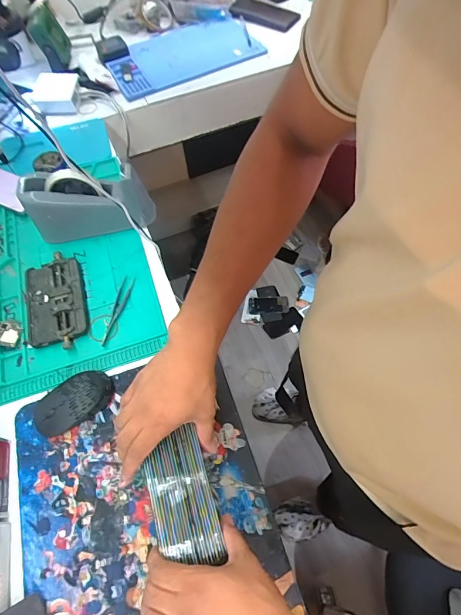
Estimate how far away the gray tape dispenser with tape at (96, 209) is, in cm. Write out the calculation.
Opposite edges: (24, 211), (147, 190)
Real size across the view ≈ 21.9 cm
Size in the image = √((147 − 24)² + (211 − 190)²) = 125 px
Focal length ≈ 370 px
Depth = focal length × real size ÷ size in the image = 370 × 21.9 ÷ 125 = 64.8 cm
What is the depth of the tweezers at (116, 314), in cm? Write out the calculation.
Opposite edges: (126, 277), (104, 346)
Real size across the view ≈ 11.7 cm
Size in the image = √((126 − 104)² + (346 − 277)²) = 72 px
Depth = focal length × real size ÷ size in the image = 370 × 11.7 ÷ 72 = 60.1 cm
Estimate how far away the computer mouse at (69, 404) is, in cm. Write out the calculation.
Opposite edges: (36, 428), (111, 377)
Real size across the view ≈ 12.7 cm
Size in the image = √((111 − 36)² + (428 − 377)²) = 91 px
Depth = focal length × real size ÷ size in the image = 370 × 12.7 ÷ 91 = 51.6 cm
